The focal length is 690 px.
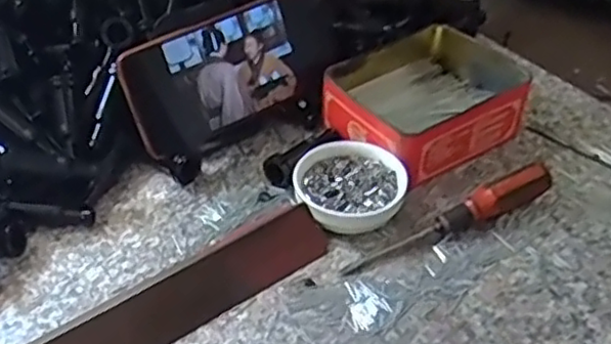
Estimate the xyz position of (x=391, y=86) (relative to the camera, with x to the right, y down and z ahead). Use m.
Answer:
(0.071, -0.071, 0.601)

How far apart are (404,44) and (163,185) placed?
239 mm

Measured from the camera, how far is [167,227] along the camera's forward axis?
47.0 centimetres

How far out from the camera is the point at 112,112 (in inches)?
20.00

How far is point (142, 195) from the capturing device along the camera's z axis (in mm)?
494

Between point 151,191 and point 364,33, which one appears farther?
point 364,33

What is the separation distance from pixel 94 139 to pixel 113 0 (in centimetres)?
11.6

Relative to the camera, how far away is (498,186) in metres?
0.468

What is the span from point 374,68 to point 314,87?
48mm

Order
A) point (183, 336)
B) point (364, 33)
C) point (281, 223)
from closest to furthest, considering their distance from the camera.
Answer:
point (183, 336), point (281, 223), point (364, 33)

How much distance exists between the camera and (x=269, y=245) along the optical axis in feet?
1.443

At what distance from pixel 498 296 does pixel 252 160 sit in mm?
200

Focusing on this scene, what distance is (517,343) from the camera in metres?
0.406

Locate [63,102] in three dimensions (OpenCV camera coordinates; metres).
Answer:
(-0.176, -0.051, 0.492)

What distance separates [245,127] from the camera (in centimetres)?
55.3

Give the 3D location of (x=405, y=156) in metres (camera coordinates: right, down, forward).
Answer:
(0.066, -0.010, 0.478)

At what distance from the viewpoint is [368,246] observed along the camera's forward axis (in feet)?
1.506

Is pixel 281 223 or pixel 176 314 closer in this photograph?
pixel 176 314

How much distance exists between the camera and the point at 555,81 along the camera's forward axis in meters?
0.603

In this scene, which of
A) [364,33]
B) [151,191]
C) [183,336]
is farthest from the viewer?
[364,33]

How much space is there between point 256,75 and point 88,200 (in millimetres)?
154

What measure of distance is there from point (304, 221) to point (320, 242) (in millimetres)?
17
